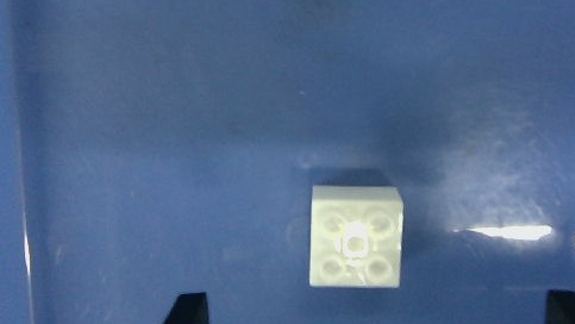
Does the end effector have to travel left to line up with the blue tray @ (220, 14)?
Yep
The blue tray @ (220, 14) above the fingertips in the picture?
Yep
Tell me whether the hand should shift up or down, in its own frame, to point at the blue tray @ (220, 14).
up
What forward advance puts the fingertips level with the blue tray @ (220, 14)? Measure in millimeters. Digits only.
59
